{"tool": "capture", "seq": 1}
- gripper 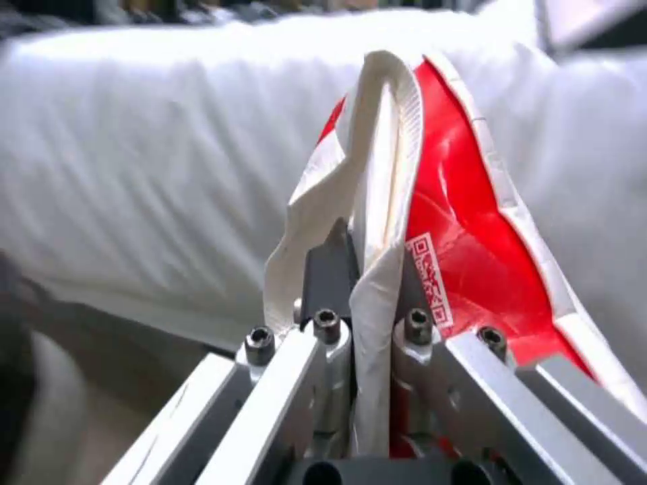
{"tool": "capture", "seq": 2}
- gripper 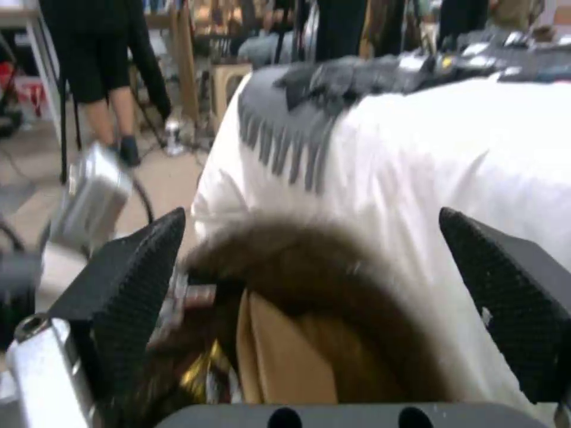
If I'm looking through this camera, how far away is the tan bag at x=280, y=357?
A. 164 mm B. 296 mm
B.
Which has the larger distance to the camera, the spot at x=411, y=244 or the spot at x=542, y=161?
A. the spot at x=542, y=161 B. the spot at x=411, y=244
B.
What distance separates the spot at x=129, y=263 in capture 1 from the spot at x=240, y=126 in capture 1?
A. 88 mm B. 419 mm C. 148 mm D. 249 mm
D.
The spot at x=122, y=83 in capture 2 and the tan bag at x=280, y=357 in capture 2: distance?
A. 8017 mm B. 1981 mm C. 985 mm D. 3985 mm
B.
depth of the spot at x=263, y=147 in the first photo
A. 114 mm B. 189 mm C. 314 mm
C.
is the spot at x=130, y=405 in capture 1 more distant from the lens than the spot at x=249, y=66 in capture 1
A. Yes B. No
A.
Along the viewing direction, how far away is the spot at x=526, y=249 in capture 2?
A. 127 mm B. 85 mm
B.
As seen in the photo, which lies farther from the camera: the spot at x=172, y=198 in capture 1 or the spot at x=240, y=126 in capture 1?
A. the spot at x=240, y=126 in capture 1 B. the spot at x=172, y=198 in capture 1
B.
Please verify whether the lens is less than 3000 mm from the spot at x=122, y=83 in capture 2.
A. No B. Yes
B.
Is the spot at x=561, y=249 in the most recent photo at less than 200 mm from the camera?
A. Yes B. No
B.
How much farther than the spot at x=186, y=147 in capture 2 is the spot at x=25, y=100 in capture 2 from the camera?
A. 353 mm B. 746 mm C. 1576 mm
A.
